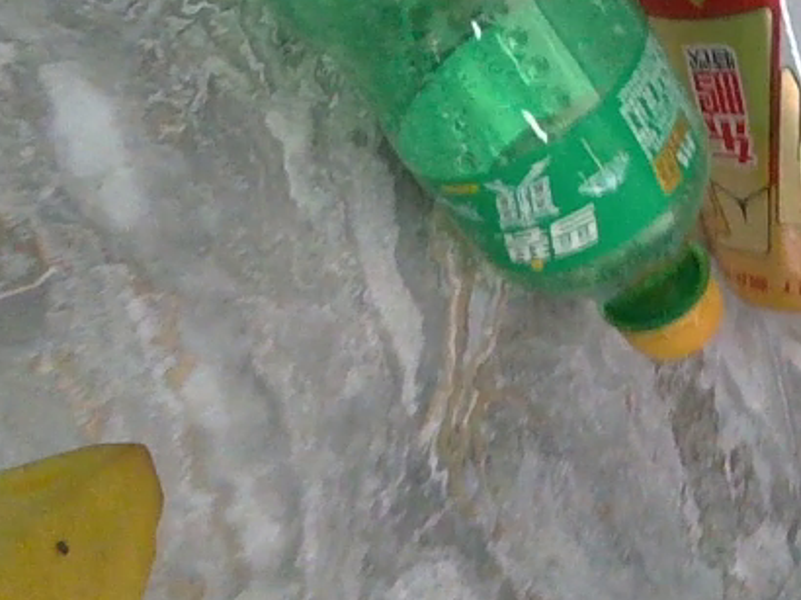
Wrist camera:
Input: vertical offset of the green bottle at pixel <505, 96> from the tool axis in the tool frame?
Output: Up by 2.7 cm
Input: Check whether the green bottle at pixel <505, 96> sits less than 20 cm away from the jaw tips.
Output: Yes
